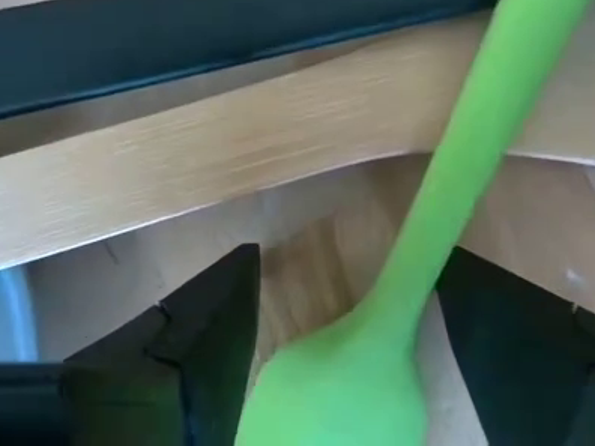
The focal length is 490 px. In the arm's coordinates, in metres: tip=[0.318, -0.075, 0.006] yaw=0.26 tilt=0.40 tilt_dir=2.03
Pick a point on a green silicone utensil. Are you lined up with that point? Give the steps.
Green silicone utensil: pixel (335, 395)
Going straight down, the gripper lands at: (352, 264)
Gap right in the picture ≈ -0.004 m
Gap up in the picture ≈ -0.024 m
Picture right, in the arm's axes = (cos(yaw), sin(yaw)) = (cos(0.26), sin(0.26)) = (0.966, 0.257)
Picture up, in the arm's axes = (-sin(yaw), cos(yaw)) = (-0.257, 0.966)
Move = gap right × picture right + gap up × picture up = -0.004 × (0.966, 0.257) + (-0.024) × (-0.257, 0.966) = (0.002, -0.024) m
Goal = tip + move = (0.318, -0.075) + (0.002, -0.024) = (0.320, -0.099) m
Distance to move = √(0.002² + (-0.024)²) = 0.024 m
Lined up (within 0.02 m)? 0.024 ≥ 0.02, so no
